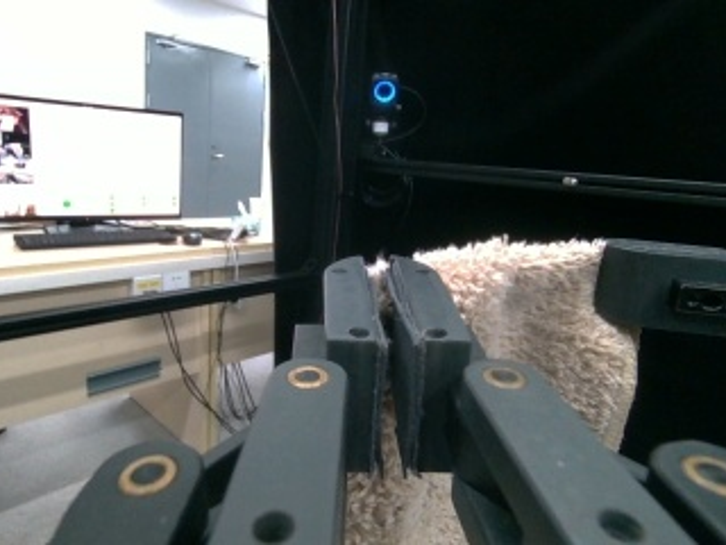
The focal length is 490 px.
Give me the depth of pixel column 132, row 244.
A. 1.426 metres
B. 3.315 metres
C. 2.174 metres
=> A
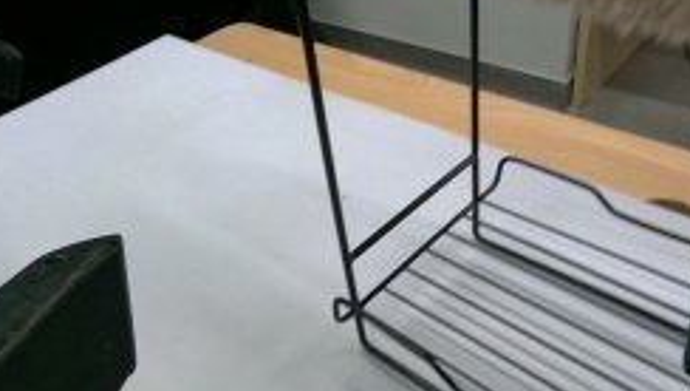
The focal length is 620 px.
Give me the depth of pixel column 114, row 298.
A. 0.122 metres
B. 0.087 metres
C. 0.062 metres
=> B
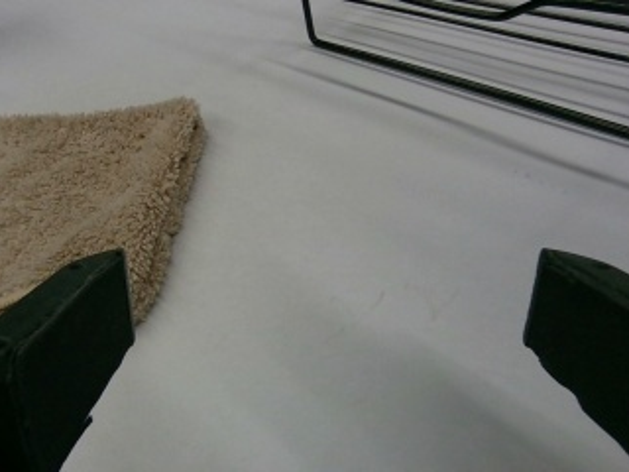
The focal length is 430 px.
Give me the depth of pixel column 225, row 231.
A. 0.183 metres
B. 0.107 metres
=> A
